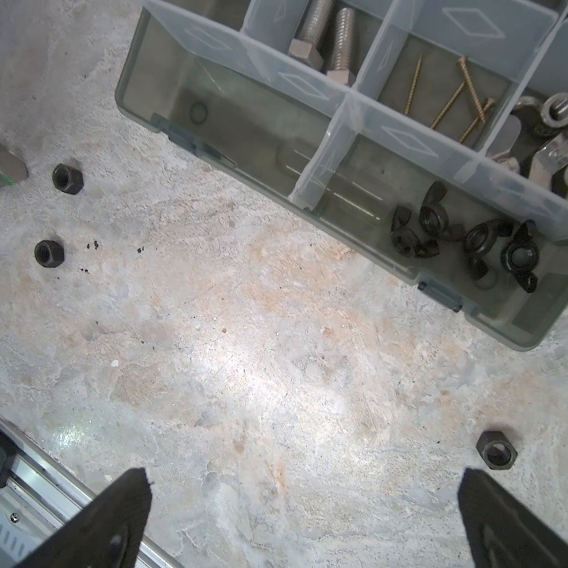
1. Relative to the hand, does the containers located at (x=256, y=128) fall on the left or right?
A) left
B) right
A
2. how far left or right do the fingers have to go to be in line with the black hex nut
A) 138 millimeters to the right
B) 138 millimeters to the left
A
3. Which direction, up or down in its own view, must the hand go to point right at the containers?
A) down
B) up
B
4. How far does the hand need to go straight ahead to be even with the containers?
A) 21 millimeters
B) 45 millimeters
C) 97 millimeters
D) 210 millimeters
D
